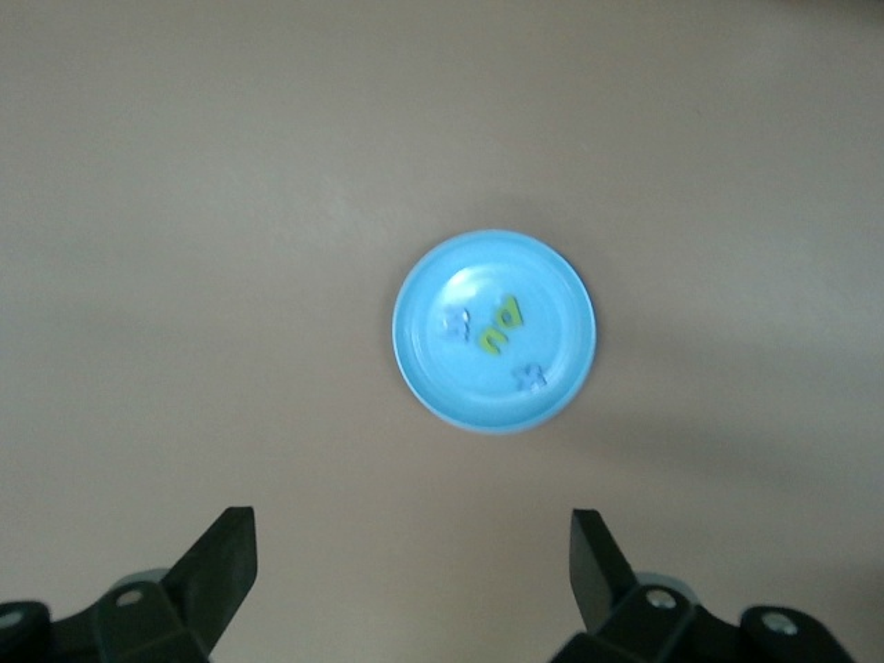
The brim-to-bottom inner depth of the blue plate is 17 mm.
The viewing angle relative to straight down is 9°.
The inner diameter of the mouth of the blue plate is 189 mm.
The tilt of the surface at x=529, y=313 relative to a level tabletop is 1°.
